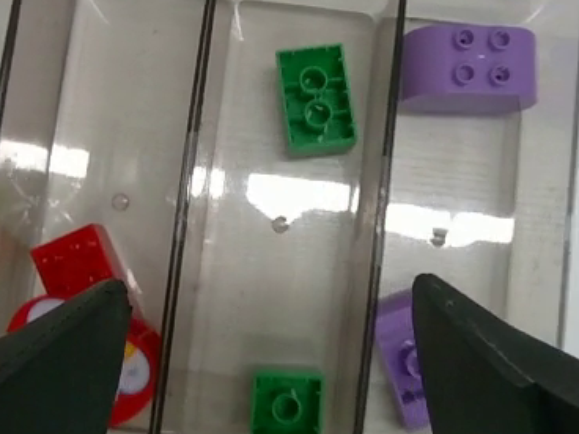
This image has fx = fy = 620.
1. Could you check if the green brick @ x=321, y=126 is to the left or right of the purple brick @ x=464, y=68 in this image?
Left
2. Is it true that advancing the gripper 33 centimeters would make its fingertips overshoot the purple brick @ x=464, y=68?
Yes
